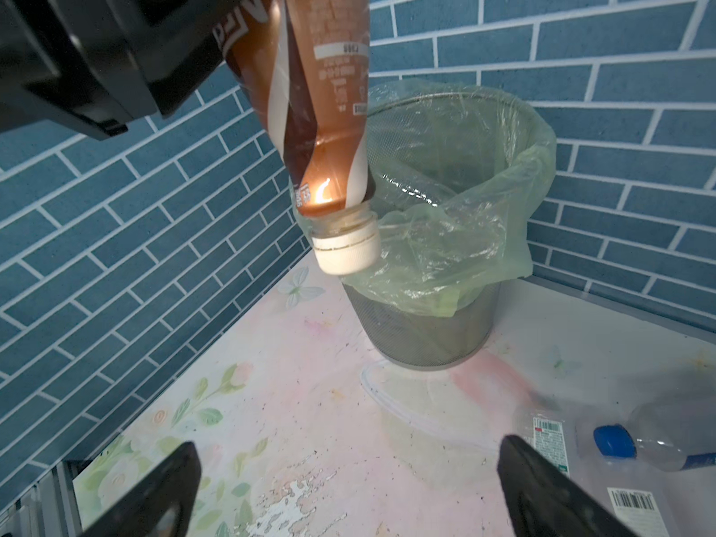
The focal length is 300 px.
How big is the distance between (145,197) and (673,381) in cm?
78.6

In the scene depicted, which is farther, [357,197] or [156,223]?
[156,223]

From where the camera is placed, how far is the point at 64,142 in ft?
1.323

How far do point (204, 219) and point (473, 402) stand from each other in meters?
0.550

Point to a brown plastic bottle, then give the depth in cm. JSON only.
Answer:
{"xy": [317, 135], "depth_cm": 11.7}

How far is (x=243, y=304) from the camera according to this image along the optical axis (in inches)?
27.71

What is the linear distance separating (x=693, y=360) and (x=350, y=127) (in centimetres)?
52.8

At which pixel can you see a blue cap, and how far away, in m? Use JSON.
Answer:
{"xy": [612, 441], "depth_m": 0.320}

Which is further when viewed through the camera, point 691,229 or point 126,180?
point 126,180

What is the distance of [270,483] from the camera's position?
1.329 ft

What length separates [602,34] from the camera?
1.052 feet

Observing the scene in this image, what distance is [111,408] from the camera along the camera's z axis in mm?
542

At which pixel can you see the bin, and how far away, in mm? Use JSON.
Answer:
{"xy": [458, 153], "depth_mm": 432}

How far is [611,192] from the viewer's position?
1.309 ft

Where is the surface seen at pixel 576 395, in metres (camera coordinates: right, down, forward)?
(0.280, 0.153, 0.394)

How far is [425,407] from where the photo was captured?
42.6 centimetres

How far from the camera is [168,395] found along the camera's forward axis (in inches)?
21.50

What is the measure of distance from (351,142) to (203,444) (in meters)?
0.524

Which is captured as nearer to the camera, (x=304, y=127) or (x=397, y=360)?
(x=304, y=127)

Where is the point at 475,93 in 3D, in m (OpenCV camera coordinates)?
(0.142, -0.197, 0.381)
